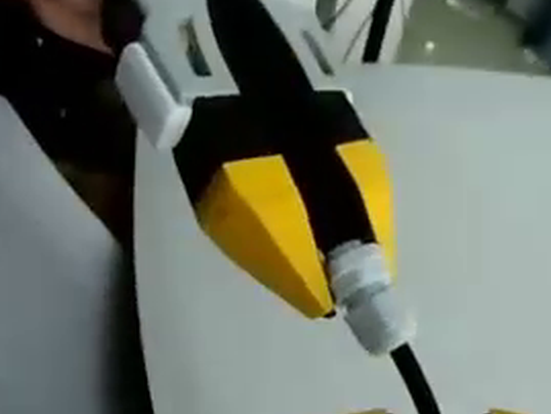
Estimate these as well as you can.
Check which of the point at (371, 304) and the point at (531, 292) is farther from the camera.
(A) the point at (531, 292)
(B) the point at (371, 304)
(A)
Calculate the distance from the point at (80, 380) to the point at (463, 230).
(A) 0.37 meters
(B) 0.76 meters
(A)
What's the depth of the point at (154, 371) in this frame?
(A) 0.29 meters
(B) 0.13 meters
(A)
